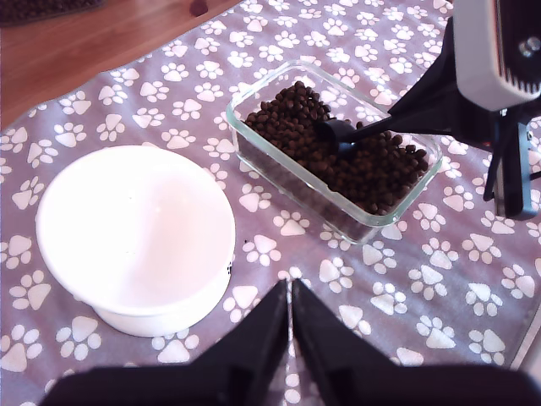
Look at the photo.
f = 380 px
1. Ignore everything else; how wide is the food bowl near 136,223 (mm)? Answer in JSON.
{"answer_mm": 150}
2. At what distance from the camera does the food bowl near 136,223 appear (mm)? Answer in JSON.
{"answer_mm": 301}
